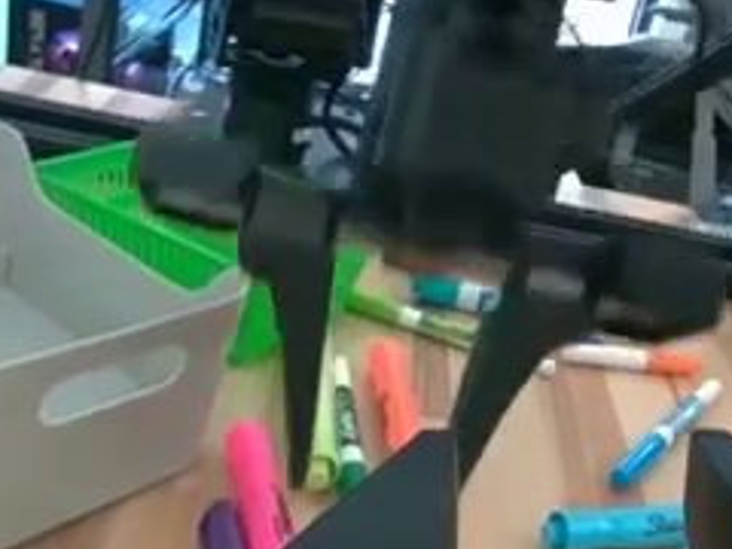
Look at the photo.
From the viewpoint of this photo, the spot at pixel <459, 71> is 257 mm away.
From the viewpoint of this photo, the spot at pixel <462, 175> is 262 mm away.
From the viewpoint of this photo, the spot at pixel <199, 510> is 387 mm away.
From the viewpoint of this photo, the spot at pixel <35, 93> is 778 mm away.
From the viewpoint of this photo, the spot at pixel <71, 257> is 467 mm away.
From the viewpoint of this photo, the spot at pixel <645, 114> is 624 mm away.
